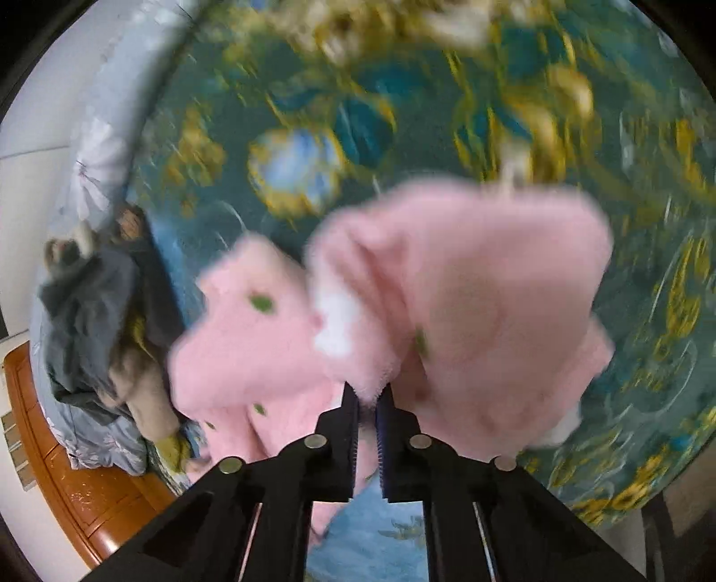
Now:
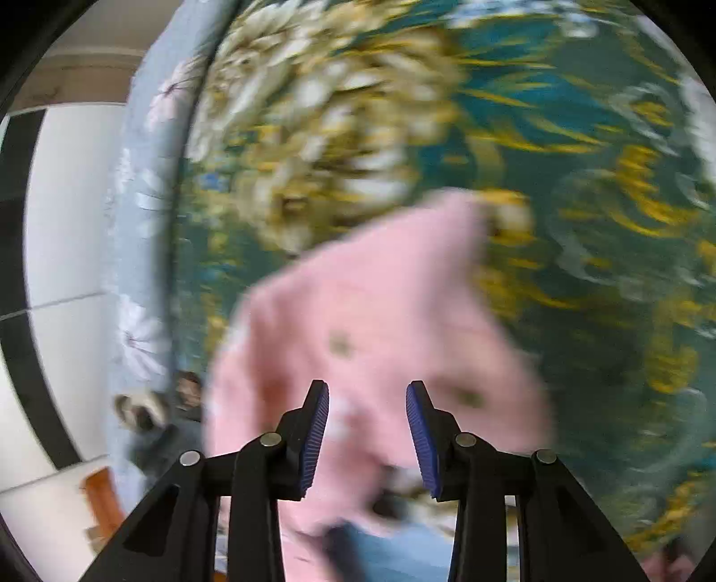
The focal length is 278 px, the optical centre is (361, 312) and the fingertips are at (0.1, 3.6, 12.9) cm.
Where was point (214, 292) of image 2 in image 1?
[203, 105]
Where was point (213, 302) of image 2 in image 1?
[197, 115]
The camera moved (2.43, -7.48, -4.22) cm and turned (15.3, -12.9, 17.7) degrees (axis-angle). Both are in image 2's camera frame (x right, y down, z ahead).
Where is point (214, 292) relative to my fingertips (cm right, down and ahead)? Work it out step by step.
Same point in image 1: (203, 105)
Lens distortion: too large to triangulate
Estimated depth ≈ 30.1 cm
Right of the camera ≈ -17.9 cm
Down from the camera ≈ -2.5 cm
From the fingertips = (right, down, depth) − fingertips = (-17.9, -2.5, 30.1) − (0.1, 3.6, 12.9) = (-18.0, -6.1, 17.2) cm
Between the fingers? no
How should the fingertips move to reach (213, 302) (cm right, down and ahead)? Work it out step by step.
Same point in image 1: (197, 115)
Lens distortion: too large to triangulate
Estimated depth ≈ 30.7 cm
Right of the camera ≈ -18.3 cm
Down from the camera ≈ -1.2 cm
From the fingertips = (right, down, depth) − fingertips = (-18.3, -1.2, 30.7) − (0.1, 3.6, 12.9) = (-18.4, -4.8, 17.8) cm
Between the fingers? no
